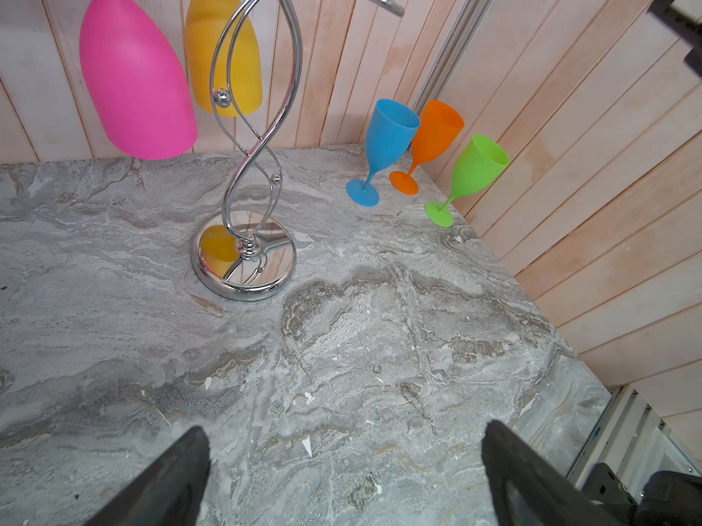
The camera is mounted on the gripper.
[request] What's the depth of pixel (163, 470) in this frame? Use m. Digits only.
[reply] 0.072
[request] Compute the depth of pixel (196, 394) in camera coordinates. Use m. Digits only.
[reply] 0.320
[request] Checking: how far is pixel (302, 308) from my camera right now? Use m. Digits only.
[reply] 0.427
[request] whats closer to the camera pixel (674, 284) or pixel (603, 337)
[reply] pixel (674, 284)
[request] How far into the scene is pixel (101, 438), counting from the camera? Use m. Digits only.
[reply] 0.272
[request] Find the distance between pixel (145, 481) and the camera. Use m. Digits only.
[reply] 0.068
